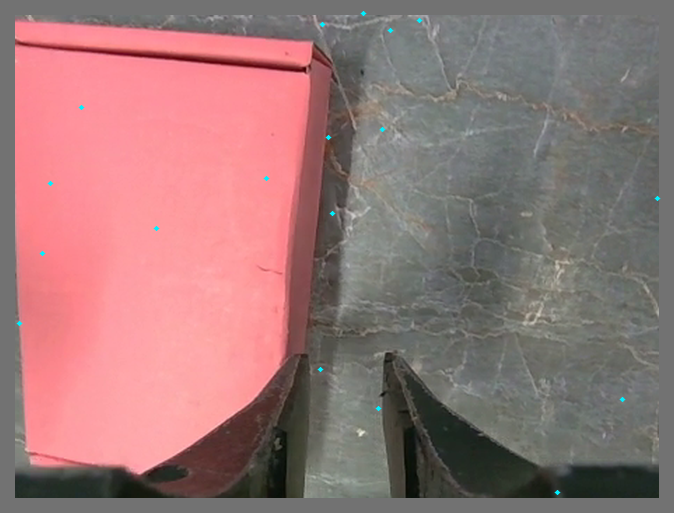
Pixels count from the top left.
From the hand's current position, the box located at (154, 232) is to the left.
